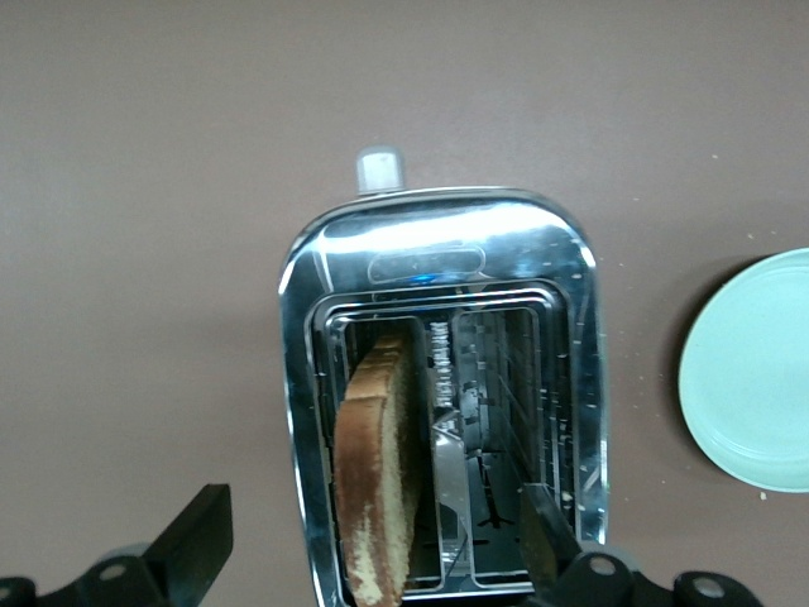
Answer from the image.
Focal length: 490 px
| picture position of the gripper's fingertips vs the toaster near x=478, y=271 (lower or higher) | Lower. |
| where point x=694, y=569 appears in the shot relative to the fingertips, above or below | Below. |
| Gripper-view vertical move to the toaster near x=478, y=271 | Up. |
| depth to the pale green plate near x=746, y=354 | 398 millimetres. |
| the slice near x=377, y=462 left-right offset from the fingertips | 2 millimetres left. |
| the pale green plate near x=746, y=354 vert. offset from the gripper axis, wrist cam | 4 millimetres up. |
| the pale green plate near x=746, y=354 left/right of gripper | Right. |
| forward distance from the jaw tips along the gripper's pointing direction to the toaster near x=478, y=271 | 60 millimetres. |
